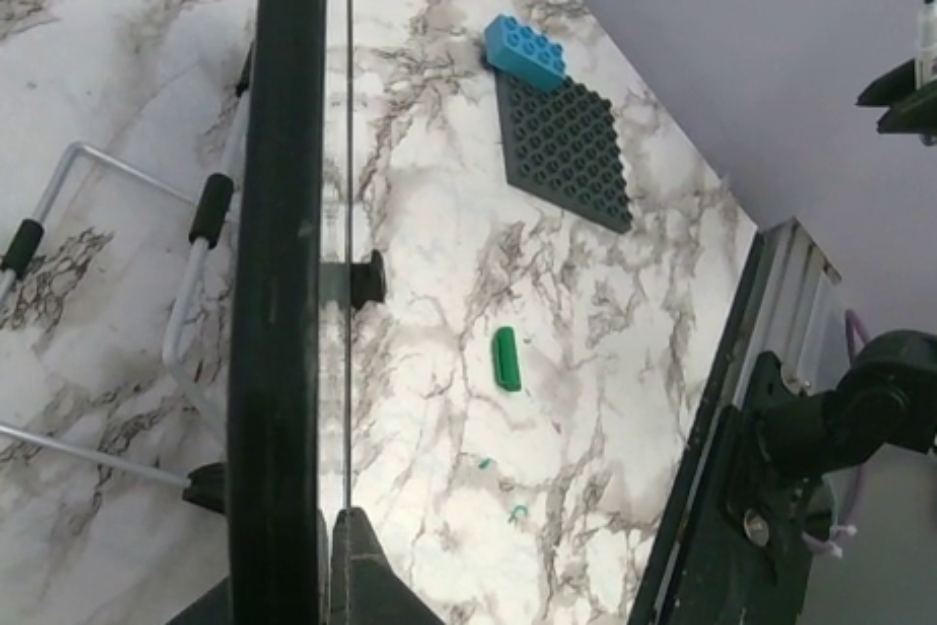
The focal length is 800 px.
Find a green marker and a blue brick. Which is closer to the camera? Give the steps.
Green marker: at (506, 343), depth ≈ 50.5 cm
Blue brick: at (520, 49), depth ≈ 58.3 cm
Comparison: 50.5 < 58.3
Closer: green marker
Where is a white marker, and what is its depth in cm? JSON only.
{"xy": [925, 25], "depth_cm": 37.3}
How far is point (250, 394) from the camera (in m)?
0.065
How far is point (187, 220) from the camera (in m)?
0.406
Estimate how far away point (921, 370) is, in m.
0.534
